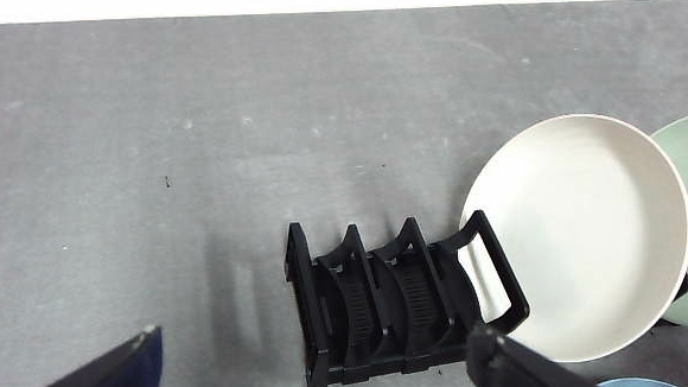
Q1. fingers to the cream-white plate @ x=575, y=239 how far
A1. approx. 15.2 in

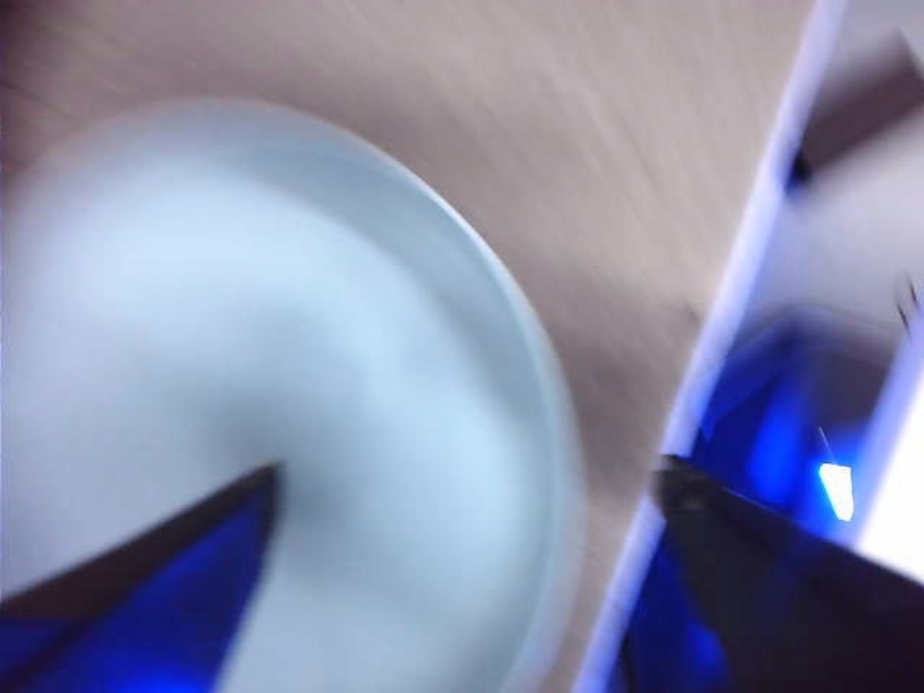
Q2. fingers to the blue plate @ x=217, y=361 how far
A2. approx. 4.8 in

